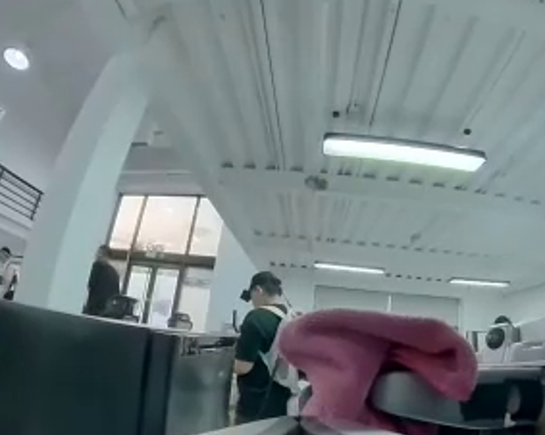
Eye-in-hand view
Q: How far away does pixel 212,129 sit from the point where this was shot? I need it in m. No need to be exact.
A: 2.7 meters
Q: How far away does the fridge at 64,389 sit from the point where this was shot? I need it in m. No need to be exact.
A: 0.3 meters
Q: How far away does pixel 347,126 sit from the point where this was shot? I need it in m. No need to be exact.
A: 2.4 meters
